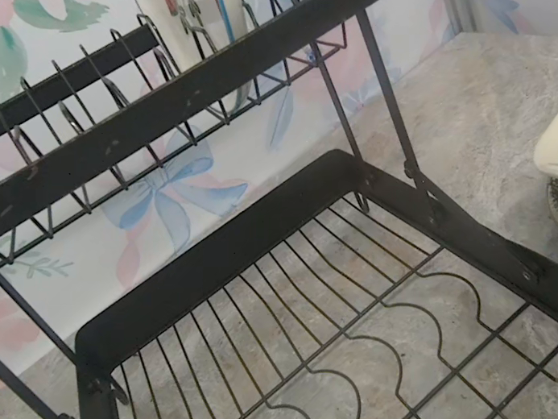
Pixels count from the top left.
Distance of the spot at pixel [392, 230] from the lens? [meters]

0.480 m

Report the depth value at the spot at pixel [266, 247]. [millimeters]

528 mm

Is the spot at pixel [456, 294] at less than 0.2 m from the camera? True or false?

False

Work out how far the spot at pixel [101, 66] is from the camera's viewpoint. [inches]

16.6 in

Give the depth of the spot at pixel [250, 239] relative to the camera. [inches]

20.5 in

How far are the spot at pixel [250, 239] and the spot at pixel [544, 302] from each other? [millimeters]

273 mm

